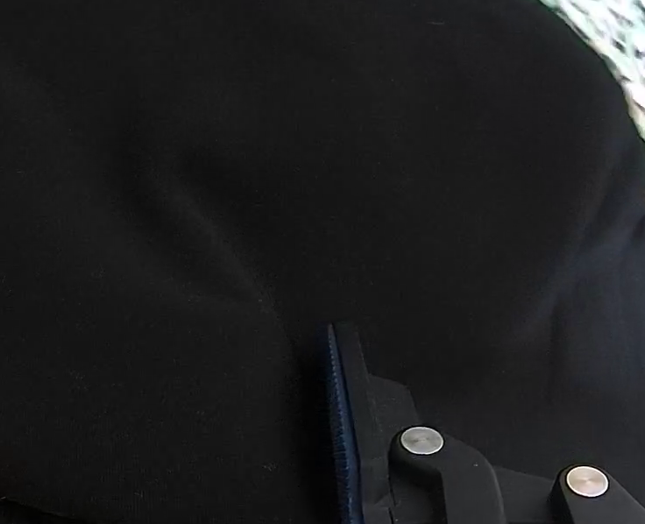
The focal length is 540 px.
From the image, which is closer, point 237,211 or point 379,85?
point 237,211

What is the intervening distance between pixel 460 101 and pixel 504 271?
0.059 meters

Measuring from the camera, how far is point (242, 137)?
0.133m

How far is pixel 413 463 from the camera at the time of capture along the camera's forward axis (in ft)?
0.256

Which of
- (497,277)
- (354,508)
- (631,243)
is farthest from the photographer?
(631,243)

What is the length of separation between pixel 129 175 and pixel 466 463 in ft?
0.298

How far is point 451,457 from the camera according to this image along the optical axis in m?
0.079

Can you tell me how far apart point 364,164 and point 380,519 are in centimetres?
10.3

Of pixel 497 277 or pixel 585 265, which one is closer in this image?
pixel 497 277

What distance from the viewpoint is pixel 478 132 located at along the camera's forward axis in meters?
0.176

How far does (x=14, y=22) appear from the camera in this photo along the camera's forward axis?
10.8 centimetres

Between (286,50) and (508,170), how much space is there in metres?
0.089

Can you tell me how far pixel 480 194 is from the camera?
0.173 metres

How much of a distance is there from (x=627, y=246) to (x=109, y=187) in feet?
0.802

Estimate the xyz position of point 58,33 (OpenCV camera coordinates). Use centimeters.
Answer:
(-6.5, -5.5, 11.3)

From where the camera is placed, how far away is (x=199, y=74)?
13.0 centimetres

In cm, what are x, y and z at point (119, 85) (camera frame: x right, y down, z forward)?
(-4.9, -4.2, 11.9)

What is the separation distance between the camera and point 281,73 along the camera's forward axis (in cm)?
14.2

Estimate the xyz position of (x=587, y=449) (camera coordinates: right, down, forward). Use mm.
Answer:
(113, 83, 203)

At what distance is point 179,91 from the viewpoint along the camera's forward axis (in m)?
0.126

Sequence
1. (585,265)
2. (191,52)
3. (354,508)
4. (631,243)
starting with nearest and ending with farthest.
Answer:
(354,508)
(191,52)
(585,265)
(631,243)

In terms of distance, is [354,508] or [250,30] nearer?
[354,508]
